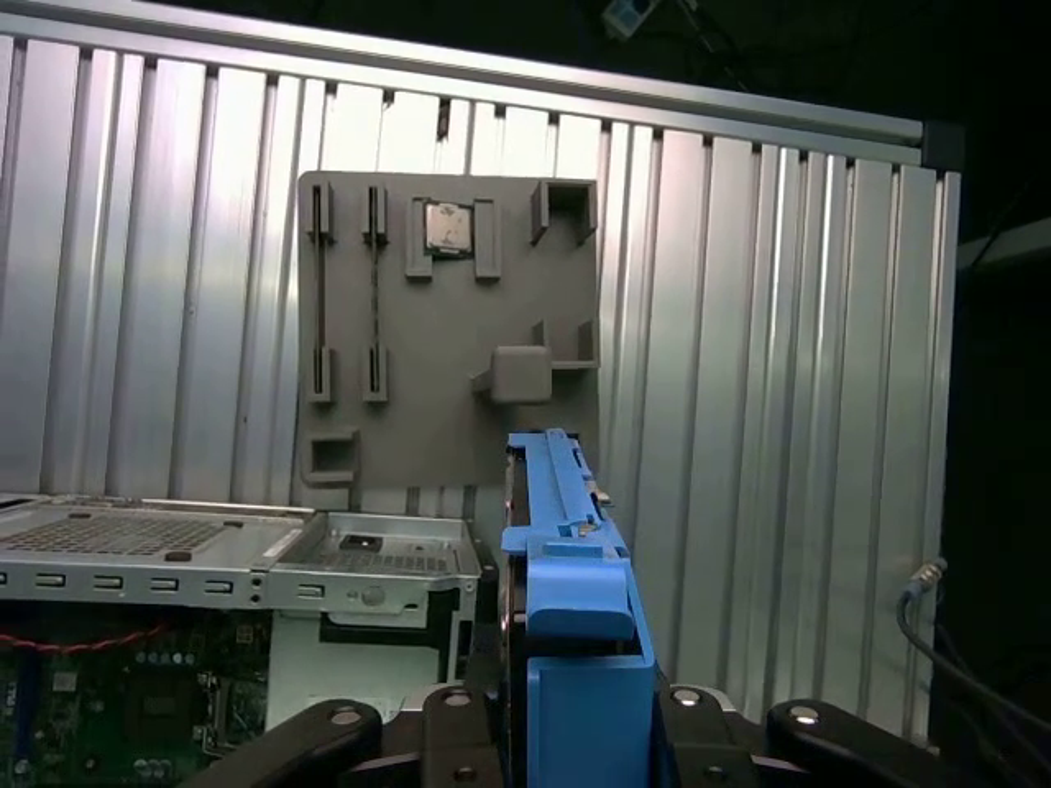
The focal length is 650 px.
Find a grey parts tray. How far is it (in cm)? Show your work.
Location: (450, 291)
Edges: (447, 176), (447, 485)
Size in pixels = 485 - 176 = 309 px
Real size ≈ 21.5 cm
Depth = focal length * real size / size in pixels = 650 * 21.5 / 309 = 45.2 cm
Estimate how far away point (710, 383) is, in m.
0.489
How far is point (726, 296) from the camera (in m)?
0.492
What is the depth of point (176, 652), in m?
0.412
